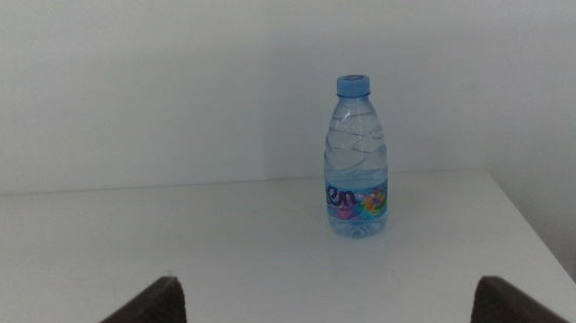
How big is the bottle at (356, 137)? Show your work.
True size ≈ 16.6 cm
Edge pixels: (356, 75), (356, 237)
Size in the image = 237 - 75 = 162 px
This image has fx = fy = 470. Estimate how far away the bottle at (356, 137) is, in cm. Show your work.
Distance = focal length · true size / size in the image = 470 · 16.6 / 162 = 48.2 cm
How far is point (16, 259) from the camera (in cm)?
51.5
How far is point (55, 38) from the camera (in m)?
0.577
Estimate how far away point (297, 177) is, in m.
0.659
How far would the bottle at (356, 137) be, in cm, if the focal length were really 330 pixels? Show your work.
Distance = focal length · true size / size in the image = 330 · 16.6 / 162 = 33.8 cm
